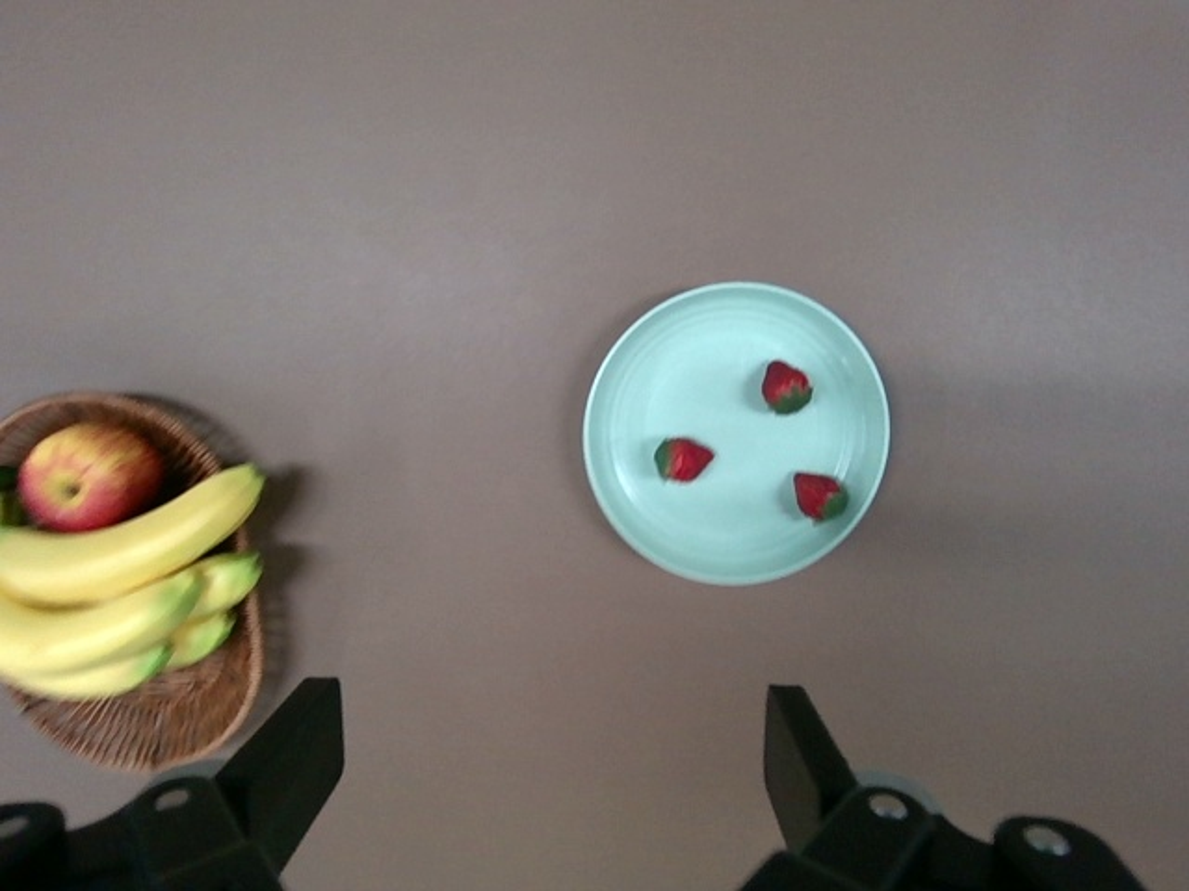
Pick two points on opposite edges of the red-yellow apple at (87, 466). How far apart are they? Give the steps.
Real span ≈ 6.9 cm
Opposite edges: (78, 423), (102, 528)
Apparent span = √((102 - 78)² + (528 - 423)²) = 108 px
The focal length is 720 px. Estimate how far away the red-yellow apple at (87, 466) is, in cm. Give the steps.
Distance from the camera = focal length × real span / apparent span = 720 × 6.9 / 108 = 46.0 cm
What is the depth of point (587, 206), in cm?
47.8
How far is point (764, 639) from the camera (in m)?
0.520
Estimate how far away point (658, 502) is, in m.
0.498
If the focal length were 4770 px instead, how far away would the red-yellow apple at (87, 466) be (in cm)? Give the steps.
Distance from the camera = focal length × real span / apparent span = 4770 × 6.9 / 108 = 304.8 cm
